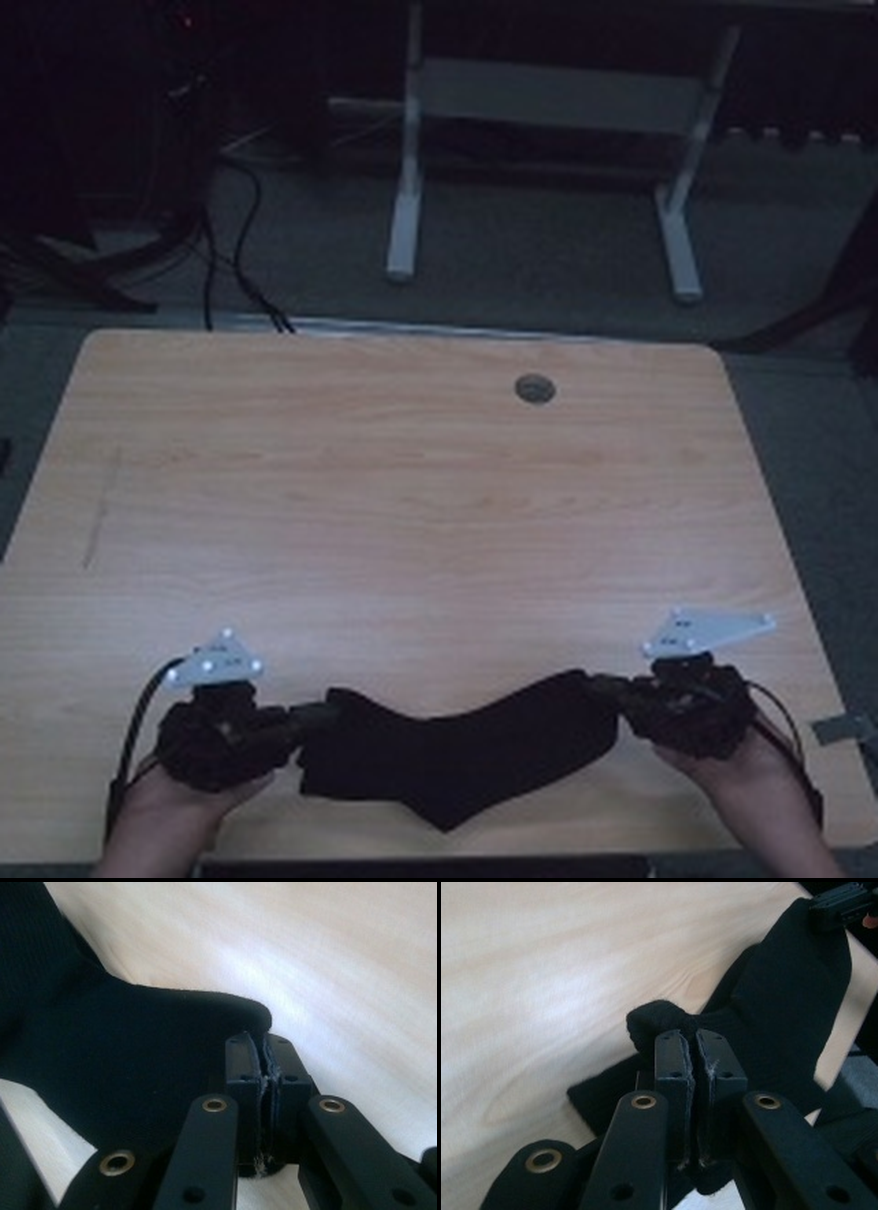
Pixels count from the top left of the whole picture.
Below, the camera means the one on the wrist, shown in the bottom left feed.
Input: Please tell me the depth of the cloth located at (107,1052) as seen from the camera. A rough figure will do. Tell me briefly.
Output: The z-distance from the camera to the cloth located at (107,1052) is 7 inches.
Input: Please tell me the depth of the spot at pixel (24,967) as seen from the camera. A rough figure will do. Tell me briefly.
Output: The z-distance from the camera to the spot at pixel (24,967) is 8 inches.
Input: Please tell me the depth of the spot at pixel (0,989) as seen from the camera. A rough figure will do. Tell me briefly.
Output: The z-distance from the camera to the spot at pixel (0,989) is 7 inches.
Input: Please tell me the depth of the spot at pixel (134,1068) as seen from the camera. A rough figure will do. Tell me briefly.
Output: The z-distance from the camera to the spot at pixel (134,1068) is 7 inches.
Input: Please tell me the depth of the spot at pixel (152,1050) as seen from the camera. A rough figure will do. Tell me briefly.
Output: The z-distance from the camera to the spot at pixel (152,1050) is 7 inches.
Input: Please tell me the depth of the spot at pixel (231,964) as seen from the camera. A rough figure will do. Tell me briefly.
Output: The z-distance from the camera to the spot at pixel (231,964) is 8 inches.
